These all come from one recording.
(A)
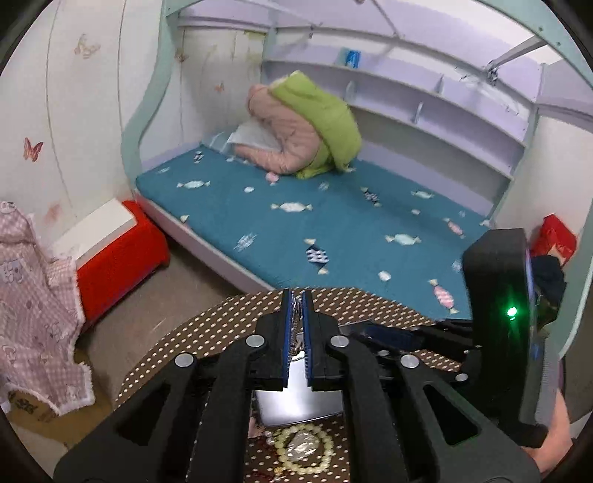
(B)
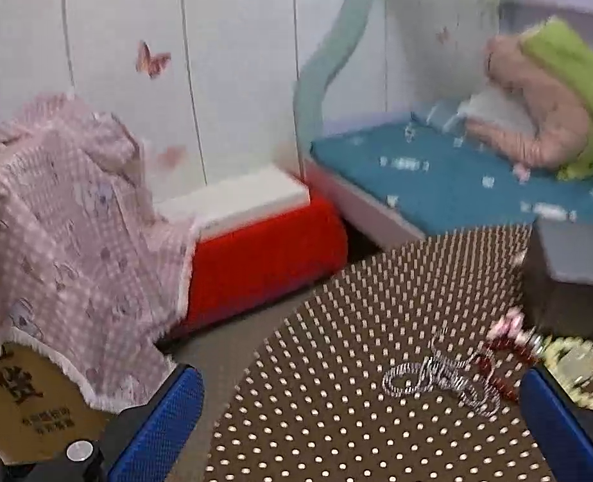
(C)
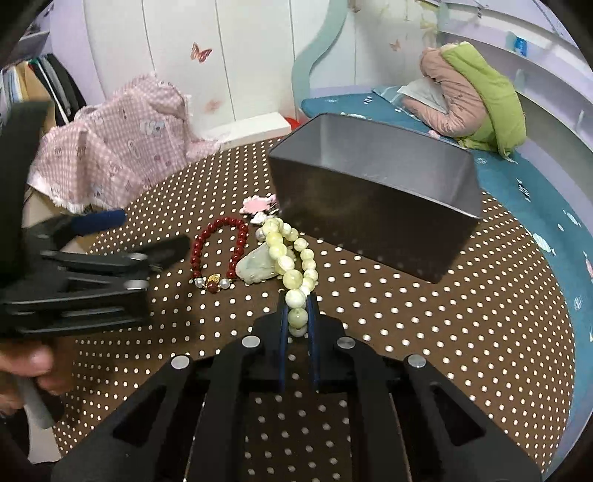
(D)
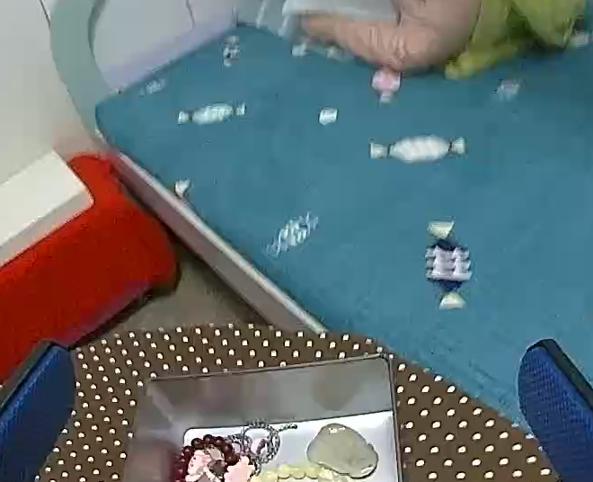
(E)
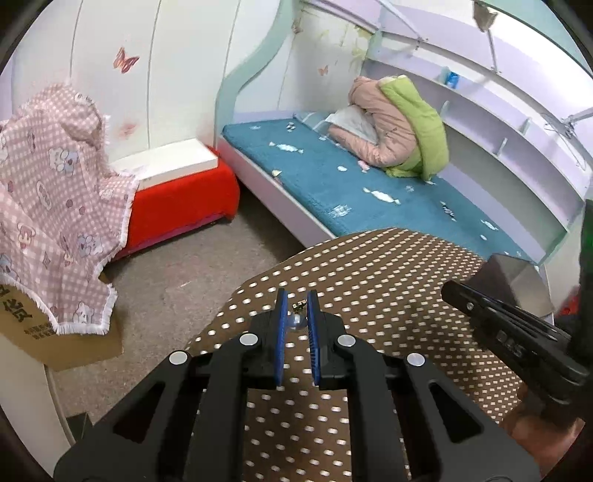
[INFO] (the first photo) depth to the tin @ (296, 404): 17 cm
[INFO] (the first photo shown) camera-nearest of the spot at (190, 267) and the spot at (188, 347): the spot at (188, 347)
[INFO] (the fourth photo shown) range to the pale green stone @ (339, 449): 32 cm
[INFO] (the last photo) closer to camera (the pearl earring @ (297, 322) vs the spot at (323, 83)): the pearl earring @ (297, 322)
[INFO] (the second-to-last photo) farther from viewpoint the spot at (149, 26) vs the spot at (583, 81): the spot at (149, 26)
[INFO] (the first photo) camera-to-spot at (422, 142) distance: 120 cm
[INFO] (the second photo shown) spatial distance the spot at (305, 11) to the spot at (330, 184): 66 cm
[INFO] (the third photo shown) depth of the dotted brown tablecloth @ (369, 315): 14 cm
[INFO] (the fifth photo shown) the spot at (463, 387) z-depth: 14 cm
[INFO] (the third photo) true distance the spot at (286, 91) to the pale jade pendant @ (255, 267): 137 cm
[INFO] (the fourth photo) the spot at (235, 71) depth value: 138 cm
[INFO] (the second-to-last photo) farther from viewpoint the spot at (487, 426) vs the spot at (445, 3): the spot at (445, 3)
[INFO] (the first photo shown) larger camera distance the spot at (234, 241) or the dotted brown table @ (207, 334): the spot at (234, 241)
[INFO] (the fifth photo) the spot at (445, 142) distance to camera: 102 cm
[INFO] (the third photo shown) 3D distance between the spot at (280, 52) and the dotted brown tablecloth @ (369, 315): 140 cm
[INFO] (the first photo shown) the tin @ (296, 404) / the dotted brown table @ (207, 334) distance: 16 cm
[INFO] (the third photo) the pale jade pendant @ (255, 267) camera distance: 16 cm
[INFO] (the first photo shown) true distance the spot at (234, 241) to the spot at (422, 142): 126 cm
